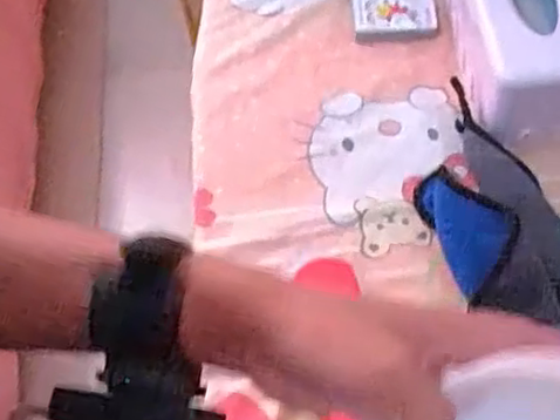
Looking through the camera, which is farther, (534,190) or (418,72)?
(418,72)

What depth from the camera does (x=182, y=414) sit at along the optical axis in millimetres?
357

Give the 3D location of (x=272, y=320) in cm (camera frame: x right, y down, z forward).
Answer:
(-0.2, 4.6, 33.0)

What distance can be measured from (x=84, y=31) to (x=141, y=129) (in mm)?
305

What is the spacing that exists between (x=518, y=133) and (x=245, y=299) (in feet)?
1.537

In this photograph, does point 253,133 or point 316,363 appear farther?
point 253,133

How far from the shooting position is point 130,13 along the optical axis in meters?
2.232

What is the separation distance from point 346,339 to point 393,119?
1.604ft

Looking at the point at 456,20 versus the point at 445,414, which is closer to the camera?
the point at 445,414

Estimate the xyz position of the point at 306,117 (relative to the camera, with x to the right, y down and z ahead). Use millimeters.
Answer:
(29, -93, 804)

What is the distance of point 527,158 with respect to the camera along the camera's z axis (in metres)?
0.729

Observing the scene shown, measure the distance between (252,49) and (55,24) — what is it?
5.132 ft

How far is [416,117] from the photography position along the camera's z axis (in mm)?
775

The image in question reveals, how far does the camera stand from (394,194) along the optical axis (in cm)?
74.1

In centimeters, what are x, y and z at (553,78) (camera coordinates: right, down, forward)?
(24.7, -12.0, 68.3)

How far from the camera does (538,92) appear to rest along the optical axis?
694mm

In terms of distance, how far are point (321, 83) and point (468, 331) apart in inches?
20.35

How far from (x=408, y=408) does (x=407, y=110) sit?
508 mm

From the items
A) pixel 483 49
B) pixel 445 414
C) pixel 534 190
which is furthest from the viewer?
pixel 483 49

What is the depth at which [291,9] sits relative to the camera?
2.884ft

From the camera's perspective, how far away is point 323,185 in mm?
766

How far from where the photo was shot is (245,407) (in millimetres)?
650

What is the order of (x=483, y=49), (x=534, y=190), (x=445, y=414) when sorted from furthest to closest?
(x=483, y=49) → (x=534, y=190) → (x=445, y=414)
